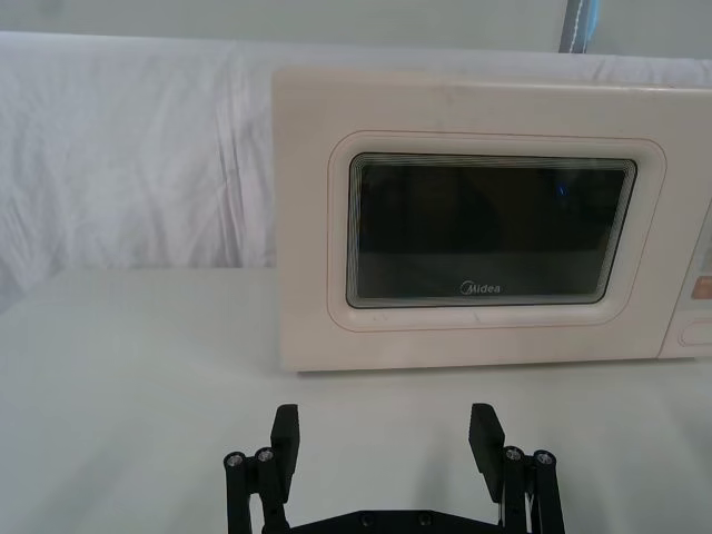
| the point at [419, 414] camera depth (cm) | 35.7 |
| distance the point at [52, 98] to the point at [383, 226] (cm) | 52.9 |
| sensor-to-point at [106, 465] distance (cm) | 30.5 |
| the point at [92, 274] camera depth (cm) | 58.5 |
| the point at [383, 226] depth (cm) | 33.6 |
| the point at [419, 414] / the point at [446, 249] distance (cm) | 13.5 |
